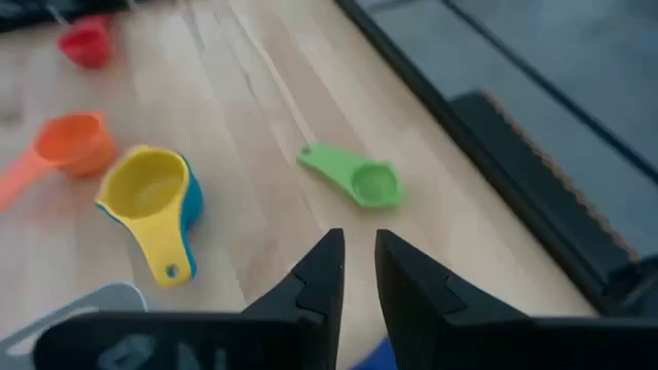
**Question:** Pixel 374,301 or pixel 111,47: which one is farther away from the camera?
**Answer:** I'd go with pixel 111,47.

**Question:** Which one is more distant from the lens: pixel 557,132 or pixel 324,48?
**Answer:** I think pixel 557,132.

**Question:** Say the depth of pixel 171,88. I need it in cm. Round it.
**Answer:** Looks like 46 cm.

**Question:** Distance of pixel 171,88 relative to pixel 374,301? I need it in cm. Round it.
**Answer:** It's about 38 cm.

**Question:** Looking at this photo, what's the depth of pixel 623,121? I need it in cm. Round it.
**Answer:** I'd estimate 152 cm.

